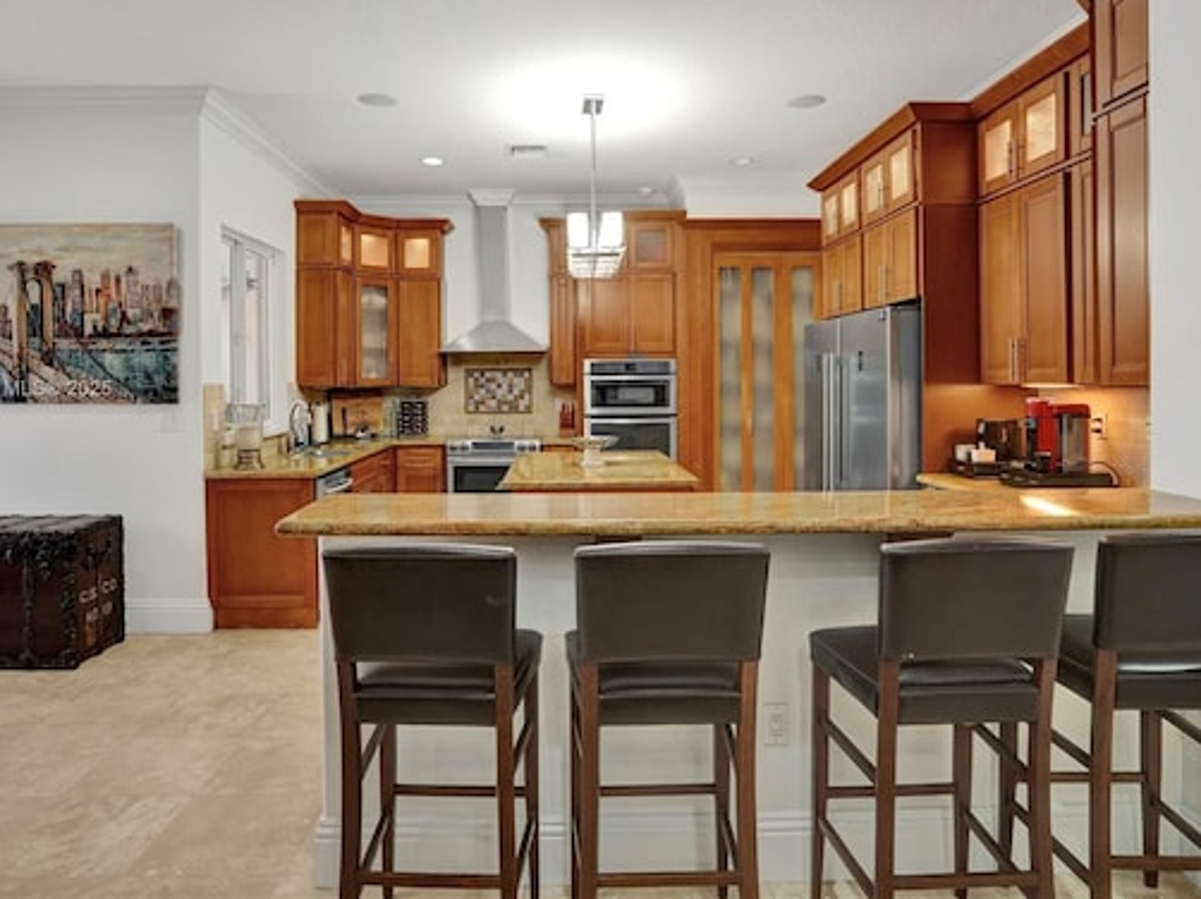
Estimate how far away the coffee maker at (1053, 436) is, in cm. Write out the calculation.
Opposite edges: (1057, 401), (1057, 474)
Physical size ≈ 31.3 cm
Size in pixels = 474 - 401 = 73 px
Focal length ≈ 850 px
Depth = focal length × physical size / size in pixels = 850 × 31.3 / 73 = 364.5 cm
